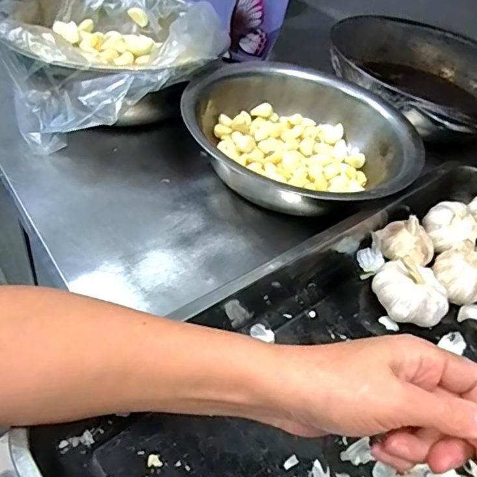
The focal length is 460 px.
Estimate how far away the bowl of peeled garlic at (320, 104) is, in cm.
56.1
